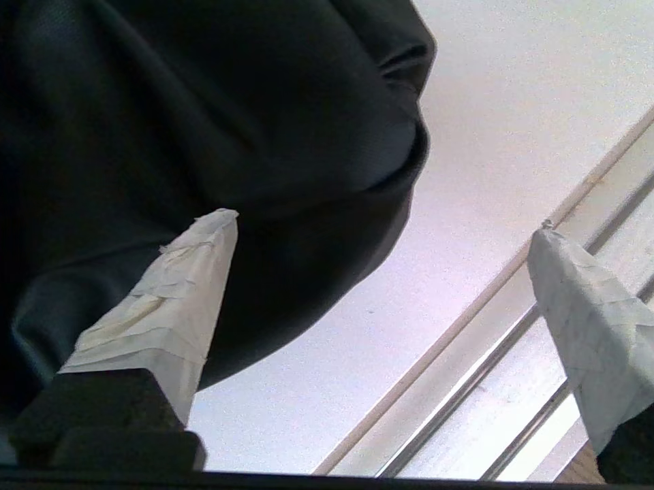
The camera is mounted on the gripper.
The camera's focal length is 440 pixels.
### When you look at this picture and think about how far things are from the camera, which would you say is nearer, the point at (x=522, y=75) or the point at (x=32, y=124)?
point at (x=32, y=124)

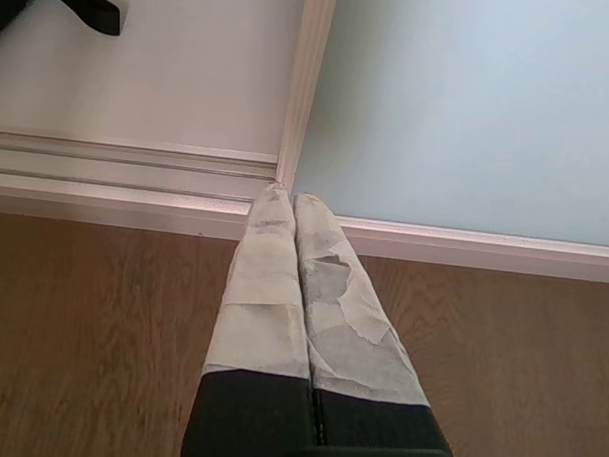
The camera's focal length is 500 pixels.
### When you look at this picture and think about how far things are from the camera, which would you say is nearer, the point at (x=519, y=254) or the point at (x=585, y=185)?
point at (x=585, y=185)

